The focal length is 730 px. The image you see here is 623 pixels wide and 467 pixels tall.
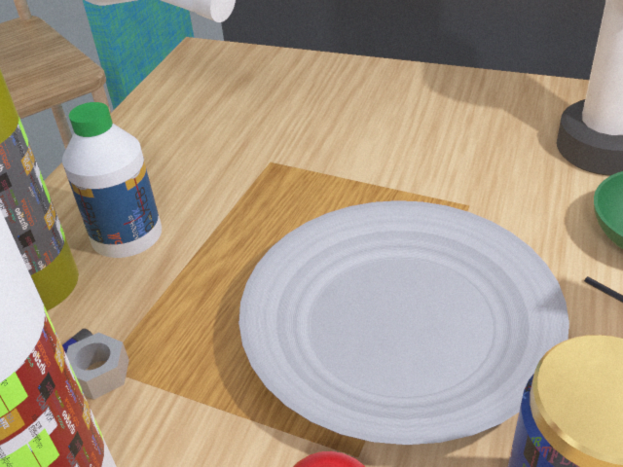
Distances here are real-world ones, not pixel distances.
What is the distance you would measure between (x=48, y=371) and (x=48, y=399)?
15mm

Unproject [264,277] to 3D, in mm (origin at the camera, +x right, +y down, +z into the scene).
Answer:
(-36, 34, 563)

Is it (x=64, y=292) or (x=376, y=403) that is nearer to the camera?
(x=376, y=403)

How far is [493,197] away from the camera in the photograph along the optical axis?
2.138 ft

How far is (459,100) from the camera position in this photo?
2.556 feet

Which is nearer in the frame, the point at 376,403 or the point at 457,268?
the point at 376,403

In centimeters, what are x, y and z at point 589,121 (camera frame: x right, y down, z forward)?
(25.6, -10.4, 66.1)

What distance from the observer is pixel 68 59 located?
5.261ft

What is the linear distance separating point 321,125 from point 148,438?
387 mm

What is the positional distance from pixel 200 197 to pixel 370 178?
160 mm

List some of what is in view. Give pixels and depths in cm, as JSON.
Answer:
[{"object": "nut", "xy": [96, 353], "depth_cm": 53.3}, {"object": "plate", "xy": [401, 321], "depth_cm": 54.3}]

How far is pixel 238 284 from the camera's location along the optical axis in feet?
1.93

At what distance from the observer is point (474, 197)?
653 millimetres

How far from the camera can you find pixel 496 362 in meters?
0.50

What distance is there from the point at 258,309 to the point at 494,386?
6.99 inches

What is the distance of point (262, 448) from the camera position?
0.47 meters

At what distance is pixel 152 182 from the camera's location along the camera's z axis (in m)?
0.70
